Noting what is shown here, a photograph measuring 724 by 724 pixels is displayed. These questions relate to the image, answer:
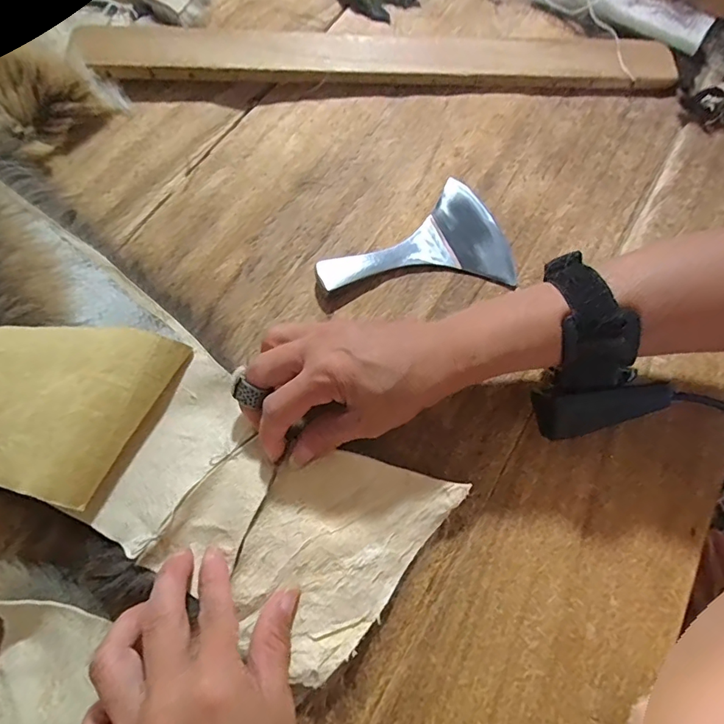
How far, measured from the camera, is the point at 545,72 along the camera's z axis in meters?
0.40

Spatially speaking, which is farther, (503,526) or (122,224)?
(122,224)

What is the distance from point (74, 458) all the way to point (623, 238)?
1.286 ft

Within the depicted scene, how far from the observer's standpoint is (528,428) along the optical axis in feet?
0.99

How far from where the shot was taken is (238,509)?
26.8 centimetres

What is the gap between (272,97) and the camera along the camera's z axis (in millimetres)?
400

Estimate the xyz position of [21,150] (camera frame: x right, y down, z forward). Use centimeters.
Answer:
(-25.1, -15.6, 35.0)

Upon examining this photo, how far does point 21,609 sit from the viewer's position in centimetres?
24.4

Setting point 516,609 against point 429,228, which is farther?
point 429,228

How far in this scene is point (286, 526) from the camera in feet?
0.88

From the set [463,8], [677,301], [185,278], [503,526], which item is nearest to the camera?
[677,301]

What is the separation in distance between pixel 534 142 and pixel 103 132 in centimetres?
34.8

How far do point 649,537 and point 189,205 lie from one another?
0.38m

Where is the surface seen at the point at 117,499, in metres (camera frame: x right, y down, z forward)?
(-0.140, 0.079, 0.272)

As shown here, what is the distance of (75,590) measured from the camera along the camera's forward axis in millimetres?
250

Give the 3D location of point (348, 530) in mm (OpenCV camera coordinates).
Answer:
(-8, 96, 271)

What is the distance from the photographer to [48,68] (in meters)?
0.34

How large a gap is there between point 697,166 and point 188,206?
15.72 inches

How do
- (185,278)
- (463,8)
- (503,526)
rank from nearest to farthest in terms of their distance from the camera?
(503,526), (185,278), (463,8)

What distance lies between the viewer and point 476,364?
249mm

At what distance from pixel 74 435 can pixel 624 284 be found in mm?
297

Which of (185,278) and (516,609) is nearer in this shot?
(516,609)

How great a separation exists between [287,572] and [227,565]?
3.3 centimetres
